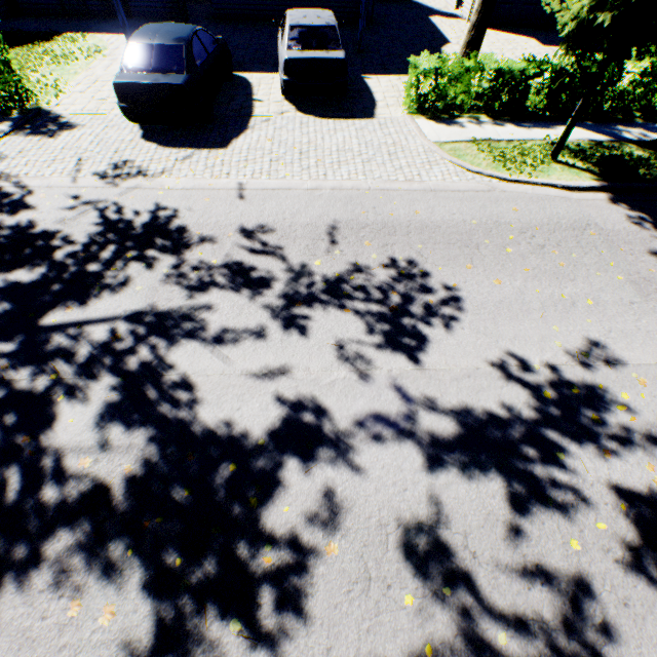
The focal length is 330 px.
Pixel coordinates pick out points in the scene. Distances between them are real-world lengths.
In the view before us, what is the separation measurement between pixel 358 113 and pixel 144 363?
8.88 metres

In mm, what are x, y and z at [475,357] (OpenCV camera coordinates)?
(2085, 414, 4648)

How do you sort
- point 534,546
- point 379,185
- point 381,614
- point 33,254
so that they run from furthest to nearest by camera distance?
point 379,185 > point 33,254 > point 534,546 > point 381,614

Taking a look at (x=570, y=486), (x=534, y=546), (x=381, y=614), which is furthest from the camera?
(x=570, y=486)

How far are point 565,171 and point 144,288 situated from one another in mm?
9194

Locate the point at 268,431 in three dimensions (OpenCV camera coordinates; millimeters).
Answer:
(-723, 1243, 3957)

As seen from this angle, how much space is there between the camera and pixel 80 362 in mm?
4430

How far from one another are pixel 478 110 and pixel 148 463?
11740mm

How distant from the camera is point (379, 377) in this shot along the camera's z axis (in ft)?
14.5

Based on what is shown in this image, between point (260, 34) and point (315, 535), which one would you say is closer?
point (315, 535)

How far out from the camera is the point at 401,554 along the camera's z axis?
3.28 meters

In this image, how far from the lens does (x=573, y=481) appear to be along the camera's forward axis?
3.72 metres

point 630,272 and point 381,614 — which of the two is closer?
point 381,614

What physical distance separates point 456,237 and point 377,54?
35.2ft

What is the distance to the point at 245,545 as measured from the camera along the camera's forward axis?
3.29m

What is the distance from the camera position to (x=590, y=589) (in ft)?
10.4

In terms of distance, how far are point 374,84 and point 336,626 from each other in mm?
13199

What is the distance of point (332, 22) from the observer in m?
8.99

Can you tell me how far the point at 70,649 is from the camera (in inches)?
111

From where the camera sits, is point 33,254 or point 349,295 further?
point 33,254

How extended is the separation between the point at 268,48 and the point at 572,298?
549 inches

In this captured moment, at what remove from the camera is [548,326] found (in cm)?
500

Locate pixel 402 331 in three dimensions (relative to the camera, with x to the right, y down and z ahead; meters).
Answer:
(1.11, 0.04, 4.88)
